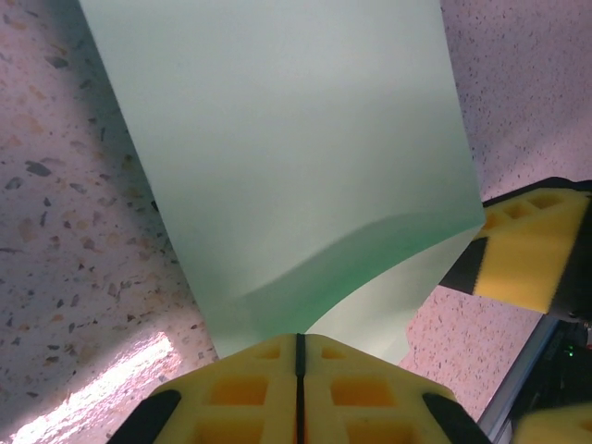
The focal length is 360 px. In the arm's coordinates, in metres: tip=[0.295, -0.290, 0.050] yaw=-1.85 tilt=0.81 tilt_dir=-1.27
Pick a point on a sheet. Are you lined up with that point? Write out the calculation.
Sheet: at (287, 157)
Going straight down, the gripper lands at: (246, 326)
Error right in the image ~ 0.007 m
Error up in the image ~ 0.052 m
Image right, in the arm's axes = (cos(yaw), sin(yaw)) = (cos(-1.85), sin(-1.85)) = (-0.276, -0.961)
Image up, in the arm's axes = (-sin(yaw), cos(yaw)) = (0.961, -0.276)
Move = error right * image right + error up * image up = 0.007 * (-0.276, -0.961) + 0.052 * (0.961, -0.276) = (0.048, -0.021) m
Target = tip + move = (0.295, -0.290) + (0.048, -0.021) = (0.343, -0.311) m
Distance to move = sqrt(0.048**2 + (-0.021)**2) = 0.052 m
Lined up (within 0.02 m)? 0.052 >= 0.02, so no
